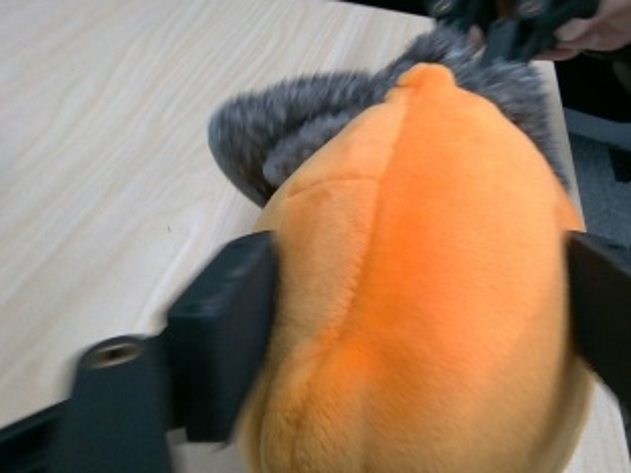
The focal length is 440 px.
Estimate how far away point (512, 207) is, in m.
0.088
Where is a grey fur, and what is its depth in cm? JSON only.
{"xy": [278, 124], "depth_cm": 14.7}
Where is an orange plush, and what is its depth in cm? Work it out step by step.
Position in the image: (423, 376)
Edge pixels: (282, 268), (565, 268)
Span in pixels = 565 - 282 = 283 px
Physical span ~ 5.9 cm
Depth = focal length * physical span / span in pixels = 440 * 5.9 / 283 = 9.2 cm
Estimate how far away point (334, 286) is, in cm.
8.3
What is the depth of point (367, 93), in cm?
14.2
